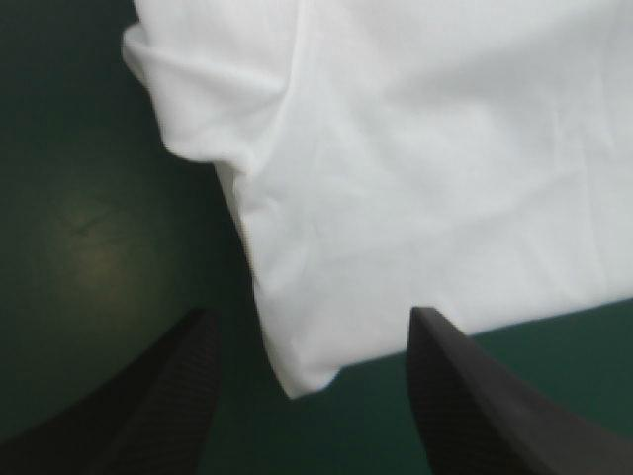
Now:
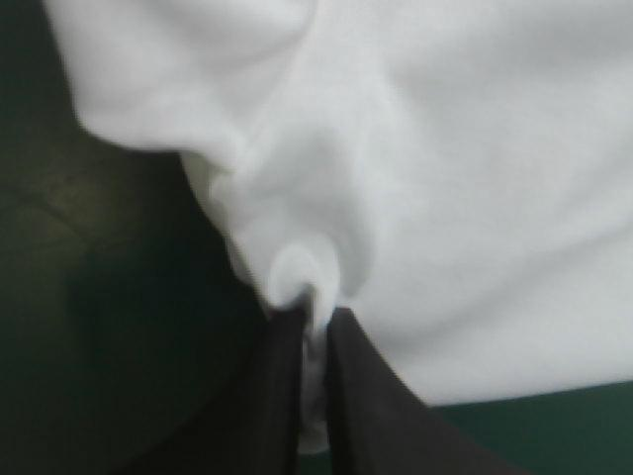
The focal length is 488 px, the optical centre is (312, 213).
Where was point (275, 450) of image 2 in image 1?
on the gripper
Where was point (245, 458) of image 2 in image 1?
on the gripper
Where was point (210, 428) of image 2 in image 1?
on the gripper
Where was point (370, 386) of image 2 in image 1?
on the gripper
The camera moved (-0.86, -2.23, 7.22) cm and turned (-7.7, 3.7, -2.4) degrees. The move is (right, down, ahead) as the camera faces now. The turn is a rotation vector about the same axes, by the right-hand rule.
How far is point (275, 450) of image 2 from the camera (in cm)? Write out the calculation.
Same point in image 1: it moves with the camera, so can't triangulate
Depth by eye ~ 6.4 cm
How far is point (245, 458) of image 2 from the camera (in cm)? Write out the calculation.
Same point in image 1: it moves with the camera, so can't triangulate
Depth by eye ~ 6.1 cm
